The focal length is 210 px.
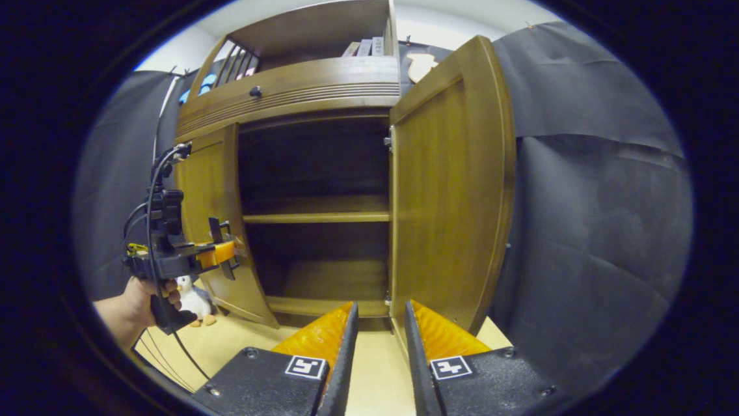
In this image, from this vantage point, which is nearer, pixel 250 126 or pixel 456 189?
pixel 456 189

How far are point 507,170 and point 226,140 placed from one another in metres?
0.41

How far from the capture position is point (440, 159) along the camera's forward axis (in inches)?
6.82

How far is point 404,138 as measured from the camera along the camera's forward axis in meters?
0.28

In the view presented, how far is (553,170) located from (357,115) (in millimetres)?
626

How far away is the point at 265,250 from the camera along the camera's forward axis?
743mm

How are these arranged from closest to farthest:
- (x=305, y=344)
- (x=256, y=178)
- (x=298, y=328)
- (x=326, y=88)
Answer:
1. (x=305, y=344)
2. (x=326, y=88)
3. (x=298, y=328)
4. (x=256, y=178)

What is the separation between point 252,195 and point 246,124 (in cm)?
38.3

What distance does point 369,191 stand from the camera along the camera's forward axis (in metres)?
0.64

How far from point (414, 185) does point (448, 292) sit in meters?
0.15

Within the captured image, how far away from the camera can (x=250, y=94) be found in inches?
11.79

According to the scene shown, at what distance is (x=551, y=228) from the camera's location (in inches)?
19.41

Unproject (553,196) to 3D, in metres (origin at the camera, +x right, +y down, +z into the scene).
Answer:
(0.594, -0.057, 0.484)

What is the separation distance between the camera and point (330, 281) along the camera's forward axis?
0.61 meters

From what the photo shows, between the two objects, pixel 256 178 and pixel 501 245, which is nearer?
pixel 501 245

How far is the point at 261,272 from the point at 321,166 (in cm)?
45.9

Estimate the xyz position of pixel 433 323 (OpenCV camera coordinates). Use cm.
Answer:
(3.6, 7.4, 9.8)

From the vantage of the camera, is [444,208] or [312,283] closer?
[444,208]

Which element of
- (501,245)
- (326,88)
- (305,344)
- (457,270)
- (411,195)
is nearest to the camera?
(305,344)

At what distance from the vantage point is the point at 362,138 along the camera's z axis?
0.60 m

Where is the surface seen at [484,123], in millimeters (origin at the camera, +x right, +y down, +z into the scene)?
(68, -60, 103)

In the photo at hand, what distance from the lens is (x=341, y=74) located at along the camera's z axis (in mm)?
314

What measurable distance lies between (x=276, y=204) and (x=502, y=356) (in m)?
0.55
